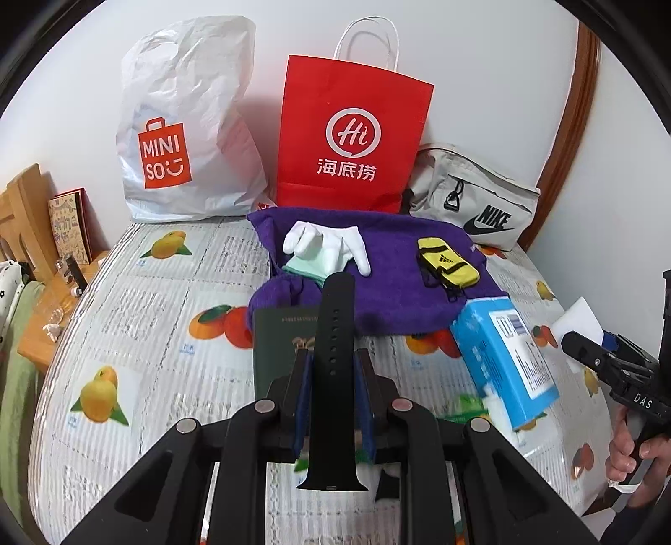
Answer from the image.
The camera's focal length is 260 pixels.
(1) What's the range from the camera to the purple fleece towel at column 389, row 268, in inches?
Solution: 14.3
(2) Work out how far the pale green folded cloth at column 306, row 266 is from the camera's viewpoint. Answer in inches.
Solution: 12.2
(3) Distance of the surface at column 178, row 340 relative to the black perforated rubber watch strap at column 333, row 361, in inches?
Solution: 7.8
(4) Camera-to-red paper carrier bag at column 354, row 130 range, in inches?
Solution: 13.3
